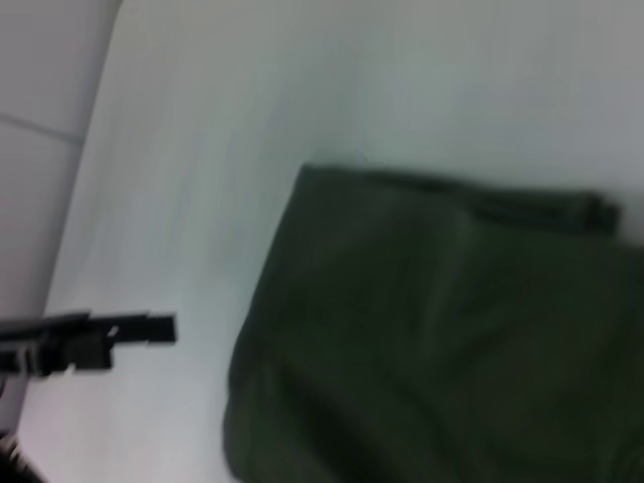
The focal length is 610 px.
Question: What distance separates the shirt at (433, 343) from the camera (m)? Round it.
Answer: Around 0.35 metres.

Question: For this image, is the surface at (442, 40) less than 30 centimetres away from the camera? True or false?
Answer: False.

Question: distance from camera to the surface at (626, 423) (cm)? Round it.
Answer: Around 27 centimetres.

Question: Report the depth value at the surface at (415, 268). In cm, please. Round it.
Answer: Around 37 centimetres.

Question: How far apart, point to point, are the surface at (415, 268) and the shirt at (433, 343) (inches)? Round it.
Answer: Around 2 inches.

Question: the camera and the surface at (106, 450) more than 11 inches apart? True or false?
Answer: True.

